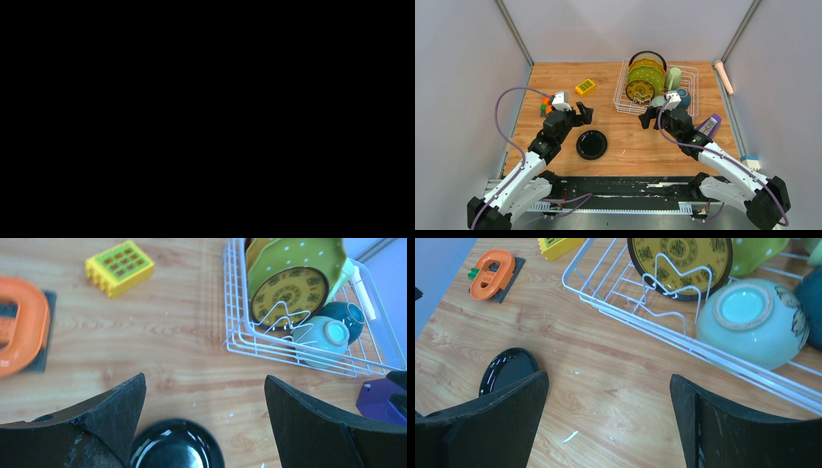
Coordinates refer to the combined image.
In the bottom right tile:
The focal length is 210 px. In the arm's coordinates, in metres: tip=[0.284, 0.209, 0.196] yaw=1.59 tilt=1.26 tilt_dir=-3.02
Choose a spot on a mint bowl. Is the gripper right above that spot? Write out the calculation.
Mint bowl: pixel (751, 322)
Spot straight below the gripper: (649, 404)
Gap right in the picture ≈ 0.123 m
Gap up in the picture ≈ 0.064 m
Picture right, in the arm's axes = (cos(yaw), sin(yaw)) = (cos(1.59), sin(1.59)) = (-0.019, 1.000)
Picture up, in the arm's axes = (-sin(yaw), cos(yaw)) = (-1.000, -0.019)
Move = gap right · picture right + gap up · picture up = 0.123 · (-0.019, 1.000) + 0.064 · (-1.000, -0.019) = (-0.066, 0.122) m
Goal = tip + move = (0.284, 0.209) + (-0.066, 0.122) = (0.218, 0.331) m
Distance to move = √((-0.066)² + 0.122²) = 0.139 m
Lined up (within 0.02 m)? 0.139 ≥ 0.02, so no
